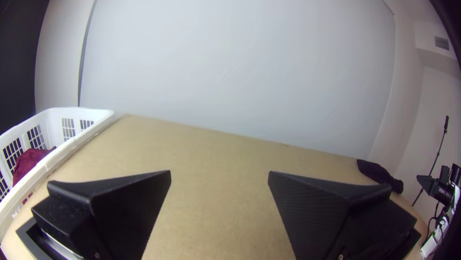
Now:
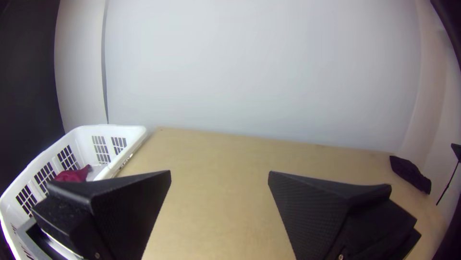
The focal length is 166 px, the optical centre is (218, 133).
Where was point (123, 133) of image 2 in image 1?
[92, 116]
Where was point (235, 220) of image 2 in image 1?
[193, 199]
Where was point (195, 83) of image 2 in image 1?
[167, 76]
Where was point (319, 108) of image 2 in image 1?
[286, 110]
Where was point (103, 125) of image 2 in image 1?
[74, 108]
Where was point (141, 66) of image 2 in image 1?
[118, 55]
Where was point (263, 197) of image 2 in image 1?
[224, 181]
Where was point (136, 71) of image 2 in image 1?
[113, 59]
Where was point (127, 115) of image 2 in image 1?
[98, 103]
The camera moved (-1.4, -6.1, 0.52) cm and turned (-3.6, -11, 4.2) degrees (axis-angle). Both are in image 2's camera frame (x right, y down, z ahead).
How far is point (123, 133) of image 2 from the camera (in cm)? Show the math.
Same point in image 1: (92, 116)
Lens distortion: too large to triangulate
Depth ≈ 51.3 cm
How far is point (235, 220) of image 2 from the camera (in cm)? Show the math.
Same point in image 1: (193, 199)
Lens distortion: too large to triangulate
Depth ≈ 26.8 cm
